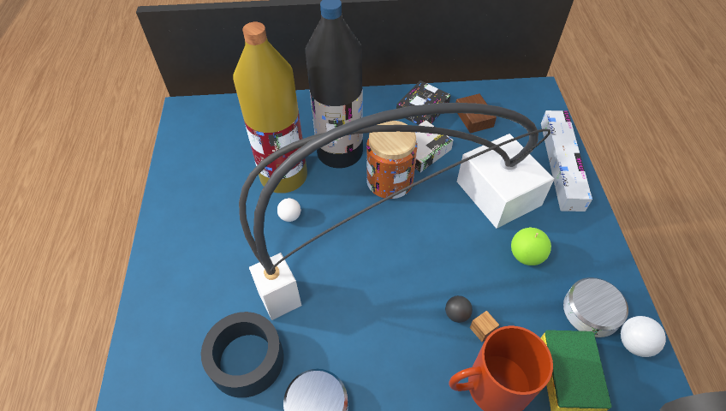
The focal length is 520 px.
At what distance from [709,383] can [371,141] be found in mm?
1343

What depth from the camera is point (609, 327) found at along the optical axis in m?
0.739

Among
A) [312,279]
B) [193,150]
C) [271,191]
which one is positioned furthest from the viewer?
[193,150]

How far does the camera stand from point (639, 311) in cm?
79.0

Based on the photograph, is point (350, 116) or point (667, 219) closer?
point (350, 116)

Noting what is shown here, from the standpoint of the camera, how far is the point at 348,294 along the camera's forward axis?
2.655 feet

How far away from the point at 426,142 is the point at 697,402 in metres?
0.579

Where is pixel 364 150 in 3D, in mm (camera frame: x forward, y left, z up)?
(987, -2, 106)

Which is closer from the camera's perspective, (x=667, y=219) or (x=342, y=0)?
(x=342, y=0)

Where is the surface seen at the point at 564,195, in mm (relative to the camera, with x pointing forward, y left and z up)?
(882, -344, 17)

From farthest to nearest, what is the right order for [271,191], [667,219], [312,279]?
[667,219]
[312,279]
[271,191]

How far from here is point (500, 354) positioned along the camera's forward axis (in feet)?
2.421

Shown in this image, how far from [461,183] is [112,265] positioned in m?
1.329

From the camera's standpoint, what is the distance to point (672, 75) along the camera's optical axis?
228.9 centimetres

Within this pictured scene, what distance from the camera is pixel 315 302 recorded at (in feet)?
2.628

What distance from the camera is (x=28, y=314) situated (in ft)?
5.367

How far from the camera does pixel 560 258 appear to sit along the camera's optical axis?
84.5cm

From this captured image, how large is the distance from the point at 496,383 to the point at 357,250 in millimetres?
321

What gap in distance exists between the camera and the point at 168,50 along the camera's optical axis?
1.045m

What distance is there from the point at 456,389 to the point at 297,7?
2.418 ft

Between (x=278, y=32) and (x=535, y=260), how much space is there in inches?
25.76

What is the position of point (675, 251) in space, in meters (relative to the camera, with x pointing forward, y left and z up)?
(1.760, -1.064, -0.156)

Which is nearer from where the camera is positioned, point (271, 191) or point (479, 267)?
point (271, 191)
